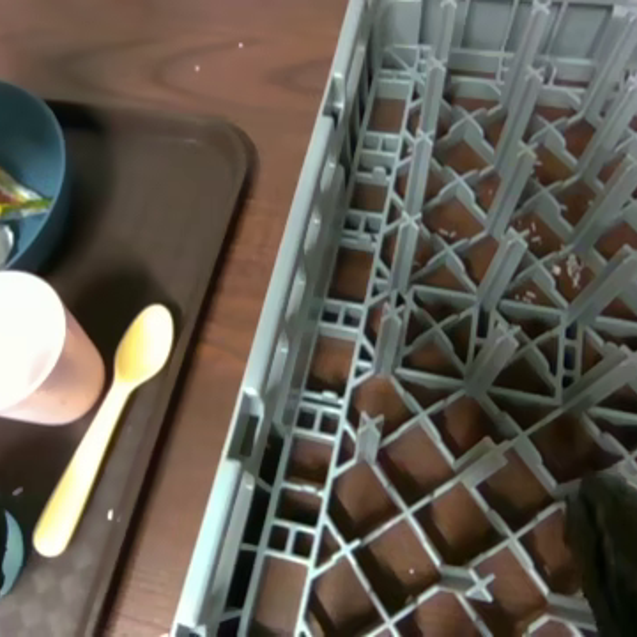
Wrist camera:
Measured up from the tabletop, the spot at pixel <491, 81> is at 1.7 centimeters.
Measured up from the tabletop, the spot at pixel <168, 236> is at 0.0 centimeters.
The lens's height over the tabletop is 33.9 centimeters.
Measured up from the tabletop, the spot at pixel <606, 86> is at 3.1 centimeters.
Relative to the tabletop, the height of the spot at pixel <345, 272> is 0.0 centimeters.
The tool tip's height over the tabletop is 23.9 centimeters.
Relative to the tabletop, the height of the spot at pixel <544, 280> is 1.9 centimeters.
